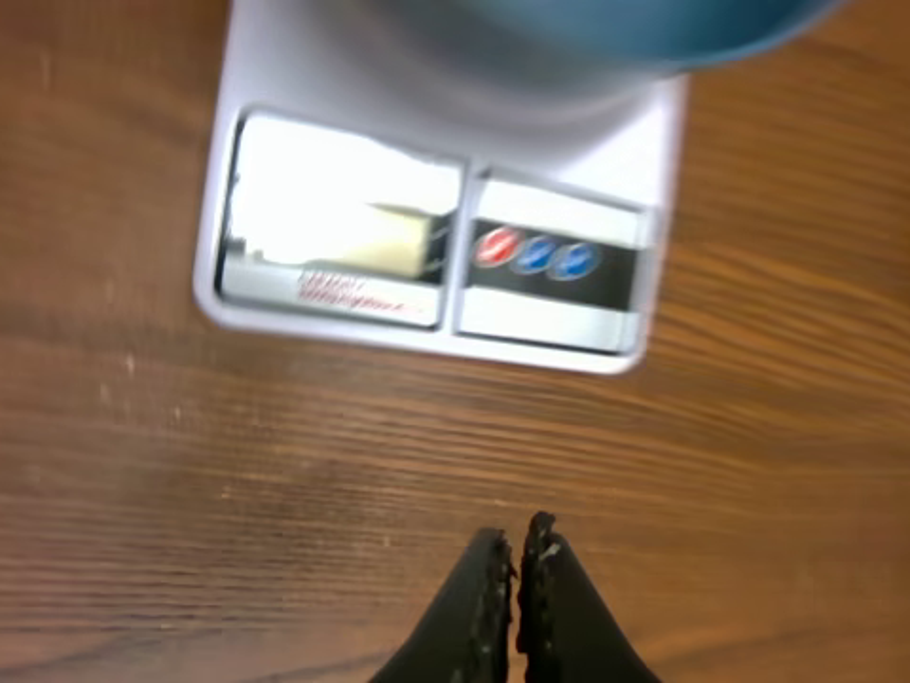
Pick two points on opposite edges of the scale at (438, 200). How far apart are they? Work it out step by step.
Physical span ≈ 15.4 cm
Edges: (210, 152), (669, 212)
Apparent span = √((669 − 210)² + (212 − 152)²) = 463 px
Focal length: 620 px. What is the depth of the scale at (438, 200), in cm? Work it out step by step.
Distance from the camera = focal length × physical span / apparent span = 620 × 15.4 / 463 = 20.6 cm
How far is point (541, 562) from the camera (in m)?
0.082
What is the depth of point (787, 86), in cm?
28.3
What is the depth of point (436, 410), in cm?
21.8
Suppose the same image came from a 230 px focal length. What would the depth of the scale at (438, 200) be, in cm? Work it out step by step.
Distance from the camera = focal length × physical span / apparent span = 230 × 15.4 / 463 = 7.7 cm
